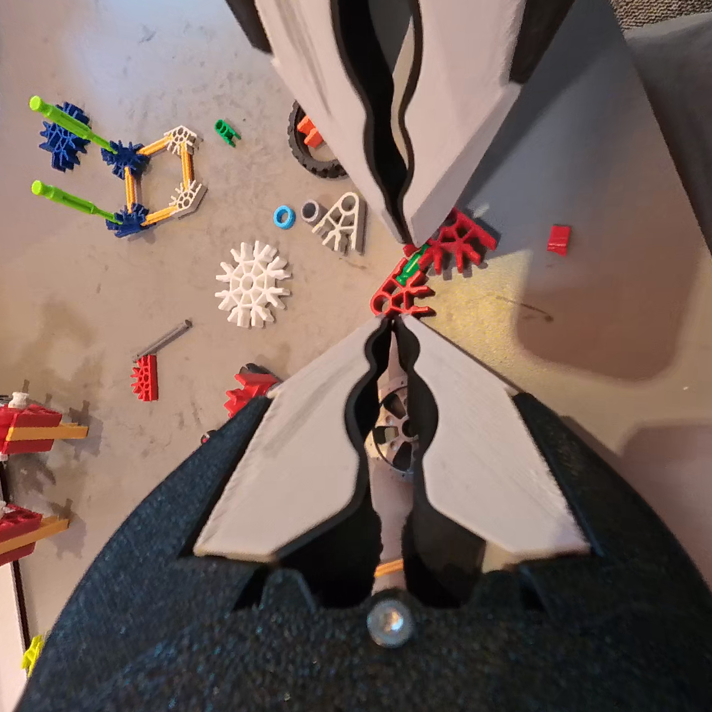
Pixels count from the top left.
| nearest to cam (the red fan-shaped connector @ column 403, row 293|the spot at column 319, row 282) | the red fan-shaped connector @ column 403, row 293 |
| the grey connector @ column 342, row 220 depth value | 16.6cm |
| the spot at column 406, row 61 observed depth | 16.1cm |
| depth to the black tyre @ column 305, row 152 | 17.8cm |
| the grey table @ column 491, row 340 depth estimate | 14.0cm |
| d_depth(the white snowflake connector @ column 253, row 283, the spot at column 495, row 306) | 5.1cm |
